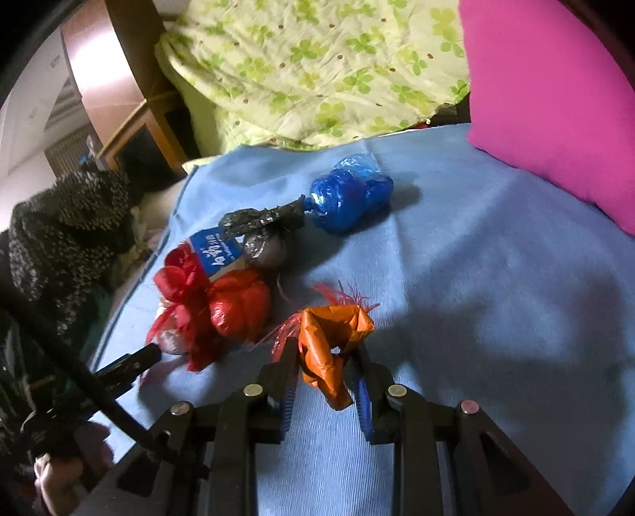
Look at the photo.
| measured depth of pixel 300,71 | 59.9 cm |
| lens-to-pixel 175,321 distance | 20.6 cm |
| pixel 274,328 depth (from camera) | 21.0 cm |
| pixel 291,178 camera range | 44.1 cm |
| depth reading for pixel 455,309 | 15.7 cm |
